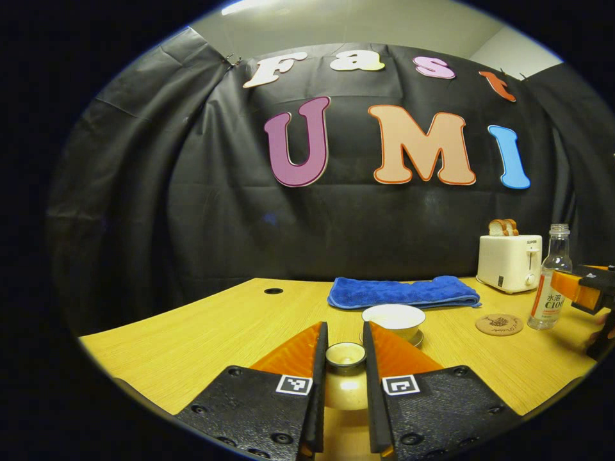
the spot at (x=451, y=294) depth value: 0.314 m
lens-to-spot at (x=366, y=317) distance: 0.238 m
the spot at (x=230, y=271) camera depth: 0.699 m
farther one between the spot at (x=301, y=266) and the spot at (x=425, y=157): The spot at (x=301, y=266)
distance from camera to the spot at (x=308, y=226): 0.652 m
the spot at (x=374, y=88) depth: 0.542 m
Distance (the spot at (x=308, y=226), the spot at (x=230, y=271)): 0.343 m
